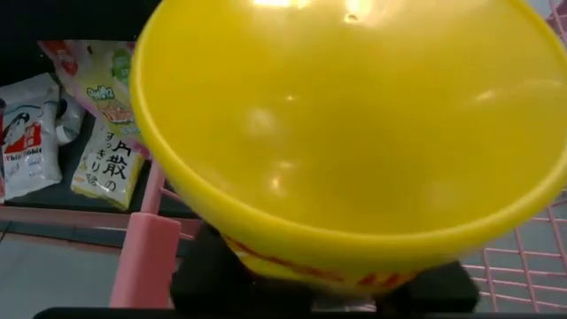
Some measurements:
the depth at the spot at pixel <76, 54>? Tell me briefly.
11.7 inches, roughly.
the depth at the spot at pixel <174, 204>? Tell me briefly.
16.6 inches, roughly.
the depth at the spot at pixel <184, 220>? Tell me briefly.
16.0 inches, roughly.
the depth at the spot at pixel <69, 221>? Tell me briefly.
20.0 inches, roughly.
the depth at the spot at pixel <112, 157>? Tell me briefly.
17.8 inches, roughly.
